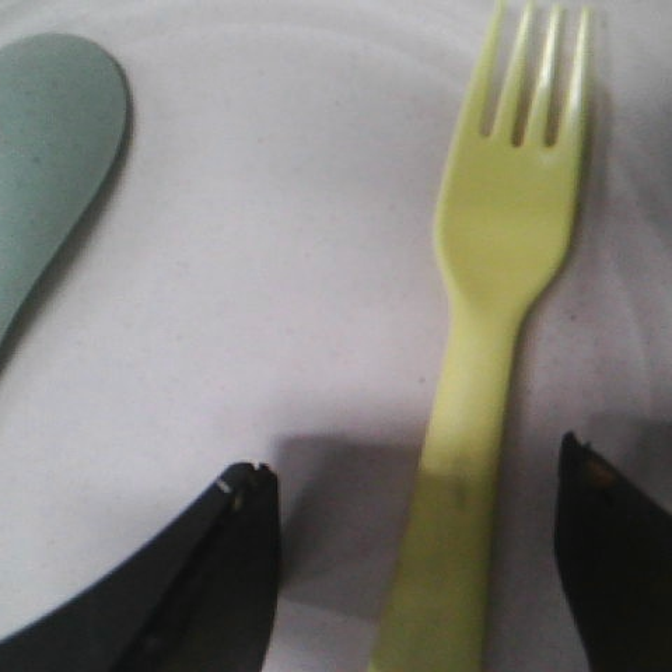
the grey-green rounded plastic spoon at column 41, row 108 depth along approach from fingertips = 38mm
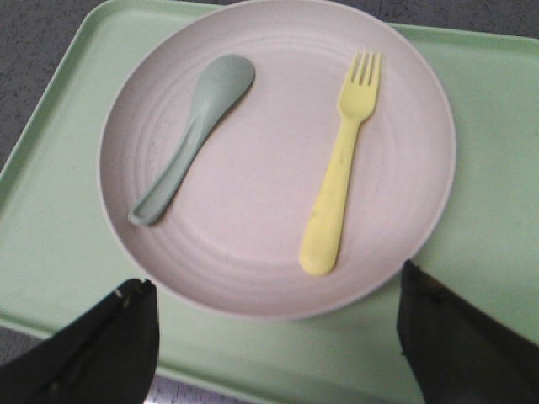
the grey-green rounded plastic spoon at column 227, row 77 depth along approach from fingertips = 212mm
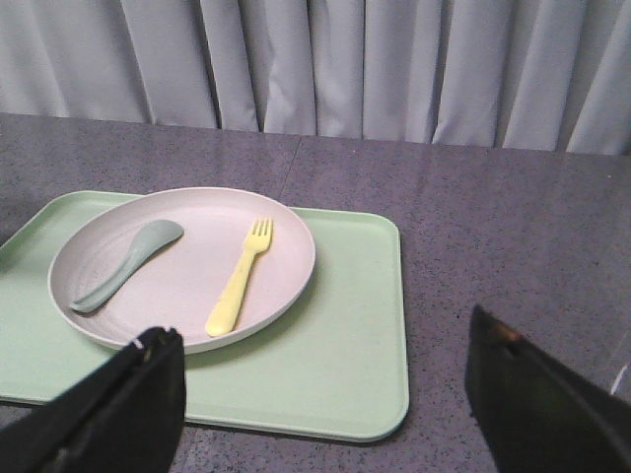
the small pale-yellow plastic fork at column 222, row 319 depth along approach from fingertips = 238mm
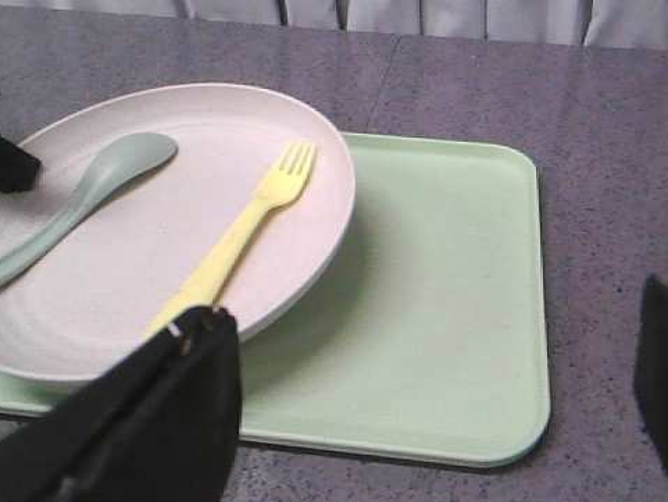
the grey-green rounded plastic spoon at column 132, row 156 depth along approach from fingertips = 341mm
